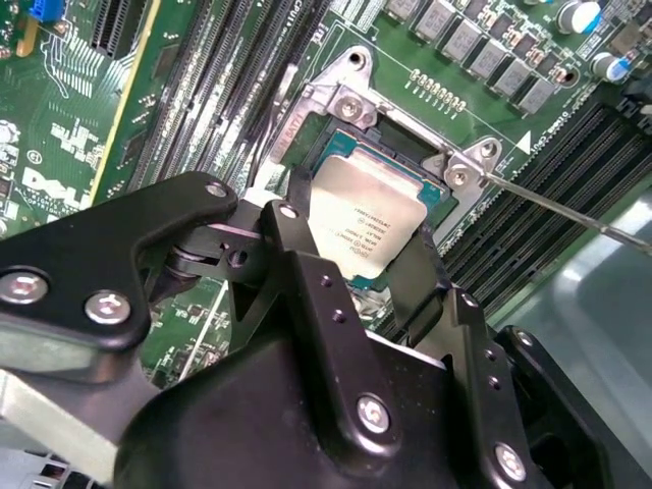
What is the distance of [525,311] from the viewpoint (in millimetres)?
179

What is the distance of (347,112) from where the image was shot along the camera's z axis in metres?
0.131

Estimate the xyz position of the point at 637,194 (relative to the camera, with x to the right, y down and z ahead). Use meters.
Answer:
(0.119, -0.018, 0.151)

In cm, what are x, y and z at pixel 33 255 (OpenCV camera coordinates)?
(-4.6, 0.2, 6.2)

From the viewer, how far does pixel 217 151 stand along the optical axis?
5.57 inches

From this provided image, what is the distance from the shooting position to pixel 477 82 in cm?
13.0

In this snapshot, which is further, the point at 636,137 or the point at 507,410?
the point at 636,137

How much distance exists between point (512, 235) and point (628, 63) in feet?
0.219

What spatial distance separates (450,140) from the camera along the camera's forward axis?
14.1 centimetres

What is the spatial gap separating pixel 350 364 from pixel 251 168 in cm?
9.5

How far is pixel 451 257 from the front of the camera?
16.6cm

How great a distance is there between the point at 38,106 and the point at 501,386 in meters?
0.163

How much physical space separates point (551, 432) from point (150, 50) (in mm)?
134

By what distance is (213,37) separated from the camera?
12.3 cm

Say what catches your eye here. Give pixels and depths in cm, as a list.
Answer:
- cpu (362, 223): 14.7 cm

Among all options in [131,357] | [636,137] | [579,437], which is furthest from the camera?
[636,137]

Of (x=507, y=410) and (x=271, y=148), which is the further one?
(x=271, y=148)

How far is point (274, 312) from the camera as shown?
0.295ft
